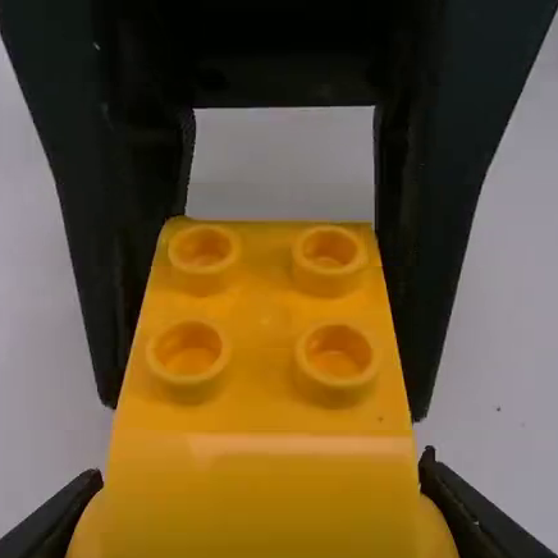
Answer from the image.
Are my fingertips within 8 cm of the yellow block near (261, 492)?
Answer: yes
